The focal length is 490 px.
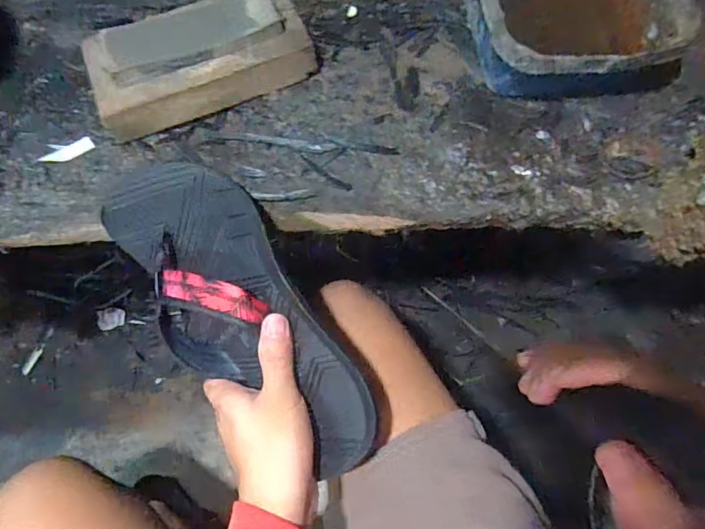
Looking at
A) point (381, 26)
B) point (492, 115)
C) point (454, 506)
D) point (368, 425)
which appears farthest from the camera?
point (381, 26)

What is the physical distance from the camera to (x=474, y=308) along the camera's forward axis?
1.044 metres

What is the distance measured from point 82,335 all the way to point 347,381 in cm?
28.2

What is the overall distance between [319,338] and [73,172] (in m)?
0.273

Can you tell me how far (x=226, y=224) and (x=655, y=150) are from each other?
1.220ft

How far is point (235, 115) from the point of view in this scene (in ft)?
1.447

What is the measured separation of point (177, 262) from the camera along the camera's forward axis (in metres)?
0.396

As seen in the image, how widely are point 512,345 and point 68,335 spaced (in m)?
0.856

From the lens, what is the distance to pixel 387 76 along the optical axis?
1.532ft

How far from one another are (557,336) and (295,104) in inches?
32.36

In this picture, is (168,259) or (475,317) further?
(475,317)

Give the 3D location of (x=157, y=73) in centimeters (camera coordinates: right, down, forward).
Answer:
(-16.3, -16.0, 39.8)

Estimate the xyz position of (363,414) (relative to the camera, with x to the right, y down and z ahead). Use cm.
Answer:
(0.7, 10.1, 33.3)

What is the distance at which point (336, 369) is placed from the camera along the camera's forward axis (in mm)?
337

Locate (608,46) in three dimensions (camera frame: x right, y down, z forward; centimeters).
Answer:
(24.1, -20.6, 48.4)

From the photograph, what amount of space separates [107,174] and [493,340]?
843 mm

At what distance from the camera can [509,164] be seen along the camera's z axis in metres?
0.433

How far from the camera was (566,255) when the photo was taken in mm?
1066

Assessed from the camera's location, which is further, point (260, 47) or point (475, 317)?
point (475, 317)

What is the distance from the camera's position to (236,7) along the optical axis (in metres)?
0.408

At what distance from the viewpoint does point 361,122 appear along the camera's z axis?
1.455 ft

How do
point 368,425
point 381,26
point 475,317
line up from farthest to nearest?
1. point 475,317
2. point 381,26
3. point 368,425

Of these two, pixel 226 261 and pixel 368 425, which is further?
pixel 226 261
